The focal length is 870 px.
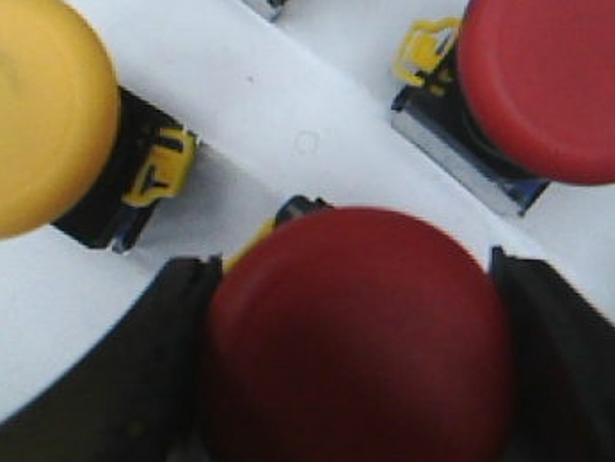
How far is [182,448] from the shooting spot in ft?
0.337

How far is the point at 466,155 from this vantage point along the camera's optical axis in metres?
0.171

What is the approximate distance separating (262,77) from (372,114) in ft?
0.089

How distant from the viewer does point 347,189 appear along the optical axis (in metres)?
0.201

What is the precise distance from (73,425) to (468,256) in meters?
0.052

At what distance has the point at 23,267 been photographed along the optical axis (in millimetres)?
201

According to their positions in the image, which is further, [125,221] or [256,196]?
[256,196]

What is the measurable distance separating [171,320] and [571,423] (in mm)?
46

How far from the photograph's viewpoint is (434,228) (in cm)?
11.2

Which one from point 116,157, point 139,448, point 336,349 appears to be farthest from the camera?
point 116,157

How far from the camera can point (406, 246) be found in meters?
0.108

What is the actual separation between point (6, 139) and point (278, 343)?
52 millimetres

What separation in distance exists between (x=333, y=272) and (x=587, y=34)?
0.174ft

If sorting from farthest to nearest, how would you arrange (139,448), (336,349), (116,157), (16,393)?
(16,393), (116,157), (336,349), (139,448)

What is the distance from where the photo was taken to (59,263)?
7.91 inches

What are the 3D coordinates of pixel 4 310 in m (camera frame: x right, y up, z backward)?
(-0.067, -0.017, -0.201)

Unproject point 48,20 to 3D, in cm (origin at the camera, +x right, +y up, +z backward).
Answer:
(-3.8, 3.1, -12.6)

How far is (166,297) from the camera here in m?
0.111

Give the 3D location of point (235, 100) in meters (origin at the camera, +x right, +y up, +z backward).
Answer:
(-0.017, 0.030, -0.201)

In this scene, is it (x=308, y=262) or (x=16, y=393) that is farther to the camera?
(x=16, y=393)

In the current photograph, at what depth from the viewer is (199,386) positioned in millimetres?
109

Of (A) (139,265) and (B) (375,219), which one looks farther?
(A) (139,265)

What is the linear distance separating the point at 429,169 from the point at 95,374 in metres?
0.122
